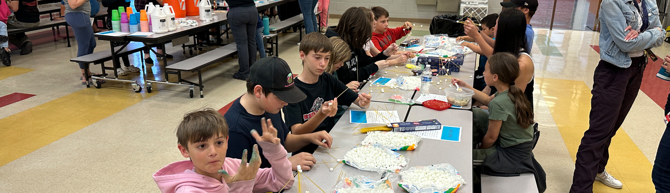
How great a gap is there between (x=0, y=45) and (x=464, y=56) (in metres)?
6.32

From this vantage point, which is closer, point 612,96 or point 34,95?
point 612,96

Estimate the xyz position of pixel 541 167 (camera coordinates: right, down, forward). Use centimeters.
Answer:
(122, 42, 255)

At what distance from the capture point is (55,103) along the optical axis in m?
4.64

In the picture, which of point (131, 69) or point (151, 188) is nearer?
point (151, 188)

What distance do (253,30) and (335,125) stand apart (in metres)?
3.45

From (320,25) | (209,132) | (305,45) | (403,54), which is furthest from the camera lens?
(320,25)

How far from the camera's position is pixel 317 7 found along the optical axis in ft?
29.5

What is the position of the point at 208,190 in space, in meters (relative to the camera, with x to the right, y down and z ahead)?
(-0.44, 0.33, 1.53)

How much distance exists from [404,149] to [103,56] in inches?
174

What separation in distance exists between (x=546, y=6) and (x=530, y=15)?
40.1ft

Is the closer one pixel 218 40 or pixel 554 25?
pixel 218 40

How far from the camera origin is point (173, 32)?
4859 mm

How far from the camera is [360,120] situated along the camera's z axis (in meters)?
2.52

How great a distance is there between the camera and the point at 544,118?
14.5ft

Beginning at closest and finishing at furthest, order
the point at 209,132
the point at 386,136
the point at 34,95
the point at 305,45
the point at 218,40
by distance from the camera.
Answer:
the point at 209,132 → the point at 386,136 → the point at 305,45 → the point at 34,95 → the point at 218,40

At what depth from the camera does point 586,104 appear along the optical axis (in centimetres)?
481

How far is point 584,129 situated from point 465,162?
2.74 m

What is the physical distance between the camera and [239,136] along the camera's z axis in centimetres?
185

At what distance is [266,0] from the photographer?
23.9 feet

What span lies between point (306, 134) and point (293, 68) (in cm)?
417

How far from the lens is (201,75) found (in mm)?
5188

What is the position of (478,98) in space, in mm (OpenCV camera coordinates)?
(1007, 14, 3027)
